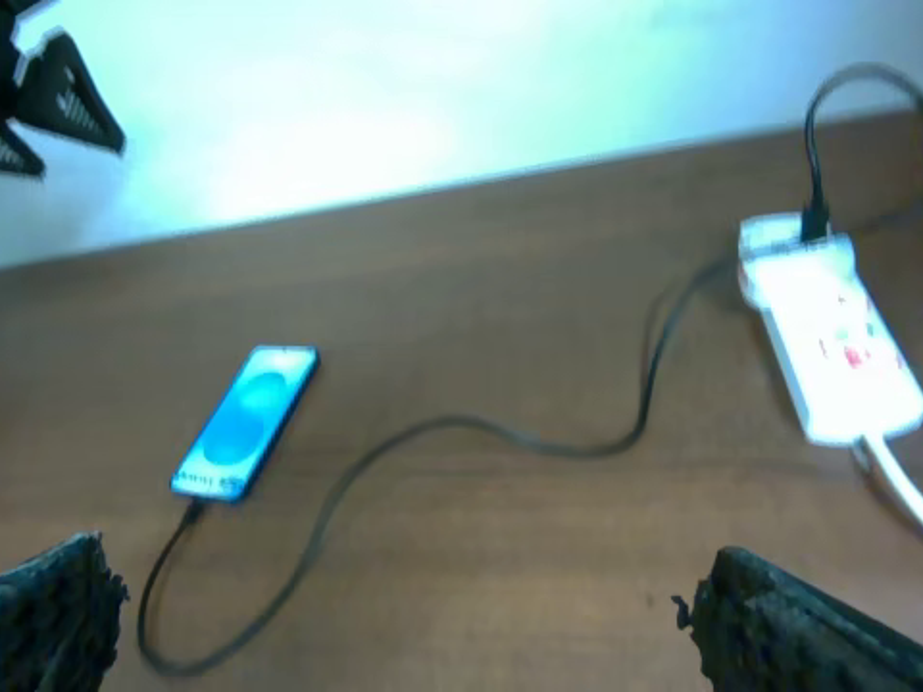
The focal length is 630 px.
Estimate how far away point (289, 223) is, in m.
0.78
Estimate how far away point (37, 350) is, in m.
0.72
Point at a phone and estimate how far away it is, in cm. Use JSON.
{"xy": [231, 448], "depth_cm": 51.0}
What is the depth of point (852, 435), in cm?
37.8
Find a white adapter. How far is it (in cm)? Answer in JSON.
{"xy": [850, 381], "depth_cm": 38.4}
